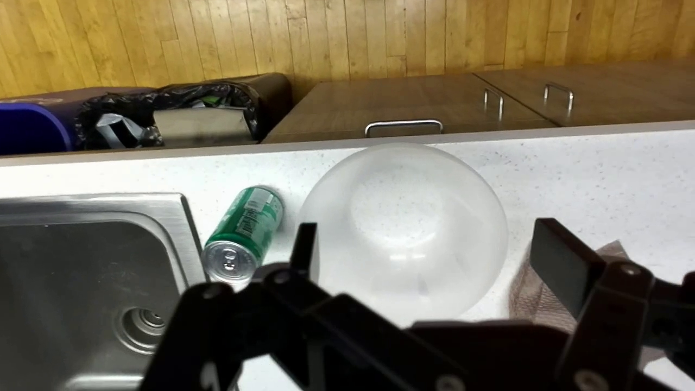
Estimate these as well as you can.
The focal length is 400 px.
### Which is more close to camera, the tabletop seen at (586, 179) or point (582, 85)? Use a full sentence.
Between the tabletop seen at (586, 179) and point (582, 85), the one more in the foreground is the tabletop seen at (586, 179).

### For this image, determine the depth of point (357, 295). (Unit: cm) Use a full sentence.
Relative to the camera, point (357, 295) sits at a depth of 43.3 cm.

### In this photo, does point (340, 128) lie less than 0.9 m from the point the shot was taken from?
Yes

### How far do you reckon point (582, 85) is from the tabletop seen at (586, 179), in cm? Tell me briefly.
Point (582, 85) and the tabletop seen at (586, 179) are 49.5 cm apart.

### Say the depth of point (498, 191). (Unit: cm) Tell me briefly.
In camera coordinates, point (498, 191) has a depth of 43.8 cm.

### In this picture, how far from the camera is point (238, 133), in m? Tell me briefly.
The distance between the lens and point (238, 133) is 0.841 m.

